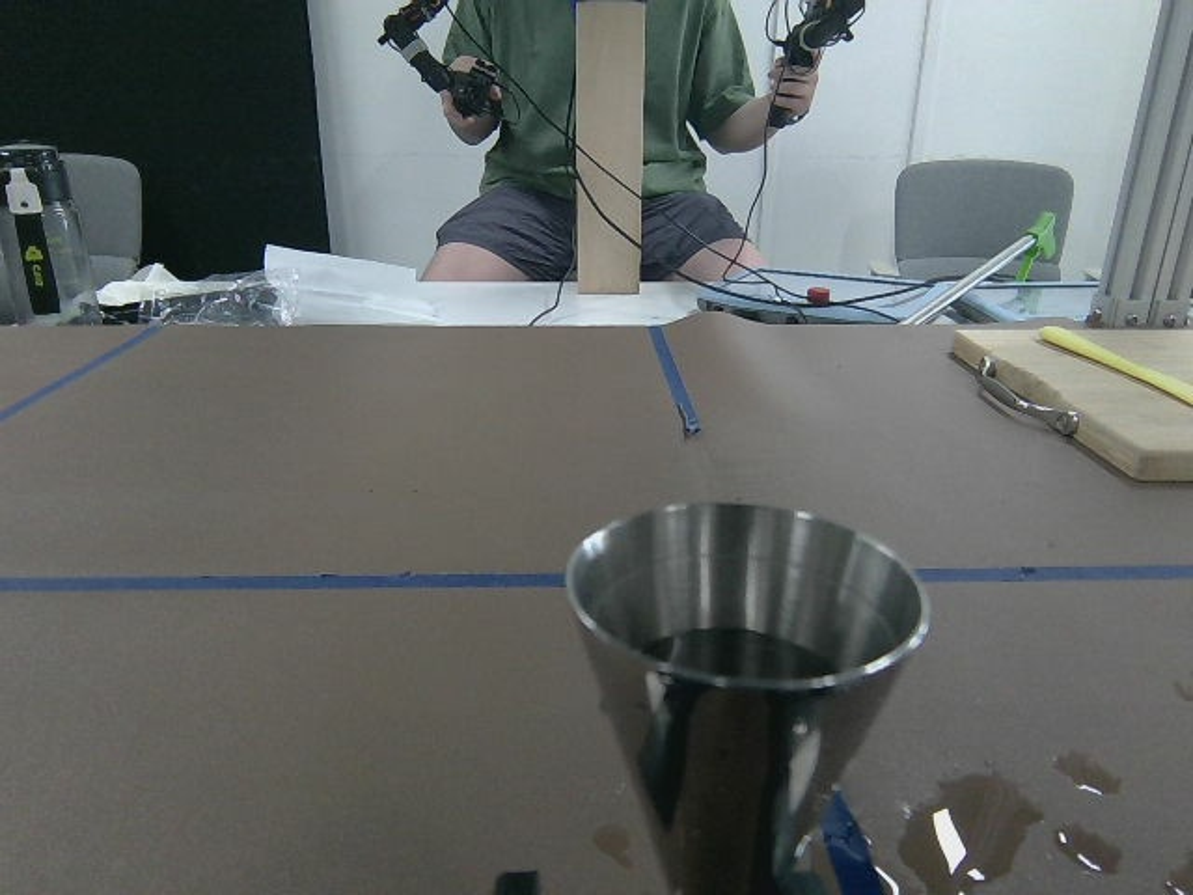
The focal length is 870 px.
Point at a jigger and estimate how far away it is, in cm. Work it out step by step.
Position in the image: (748, 633)
Endpoints: (717, 503), (816, 816)
Size in pixels = sqrt((816 - 717)**2 + (816 - 503)**2) = 328 px
True size ~ 6.4 cm
Depth = focal length * true size / size in pixels = 870 * 6.4 / 328 = 17.0 cm
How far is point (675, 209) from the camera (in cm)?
154.4
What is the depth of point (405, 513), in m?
0.398
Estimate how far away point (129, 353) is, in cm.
63.7
